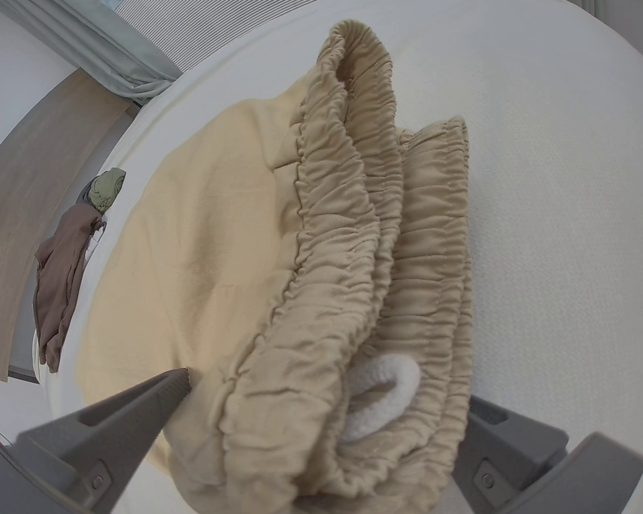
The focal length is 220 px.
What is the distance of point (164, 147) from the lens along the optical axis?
0.291m

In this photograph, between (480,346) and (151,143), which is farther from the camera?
(151,143)

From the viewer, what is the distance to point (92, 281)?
22.8cm

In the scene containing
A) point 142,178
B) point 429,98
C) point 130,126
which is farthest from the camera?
point 130,126

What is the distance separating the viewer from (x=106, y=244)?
9.94 inches

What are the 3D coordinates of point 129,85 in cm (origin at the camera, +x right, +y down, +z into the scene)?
(-93.1, -89.7, 68.4)

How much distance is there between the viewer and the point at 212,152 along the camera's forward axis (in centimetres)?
12.0

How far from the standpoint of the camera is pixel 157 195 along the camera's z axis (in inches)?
5.30

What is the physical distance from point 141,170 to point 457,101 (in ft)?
1.487

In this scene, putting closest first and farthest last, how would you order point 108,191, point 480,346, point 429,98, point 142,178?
point 480,346 → point 429,98 → point 142,178 → point 108,191

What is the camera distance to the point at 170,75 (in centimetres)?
79.1

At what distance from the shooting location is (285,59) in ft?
0.811

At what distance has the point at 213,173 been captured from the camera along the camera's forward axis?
11.4cm

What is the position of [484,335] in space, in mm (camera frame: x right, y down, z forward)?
(61, 28, 70)

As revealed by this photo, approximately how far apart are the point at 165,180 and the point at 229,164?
6.7 centimetres

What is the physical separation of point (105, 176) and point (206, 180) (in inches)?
18.64

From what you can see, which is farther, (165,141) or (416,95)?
(165,141)

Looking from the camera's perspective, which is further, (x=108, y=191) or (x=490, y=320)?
(x=108, y=191)

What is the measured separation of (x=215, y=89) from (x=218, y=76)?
0.095 meters

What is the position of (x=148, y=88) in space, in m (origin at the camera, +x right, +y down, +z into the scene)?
(-0.857, -0.895, 0.755)

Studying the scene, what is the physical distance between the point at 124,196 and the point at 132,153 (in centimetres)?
22.6

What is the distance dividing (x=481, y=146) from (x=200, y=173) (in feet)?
0.520

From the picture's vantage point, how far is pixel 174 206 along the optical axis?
4.65 inches
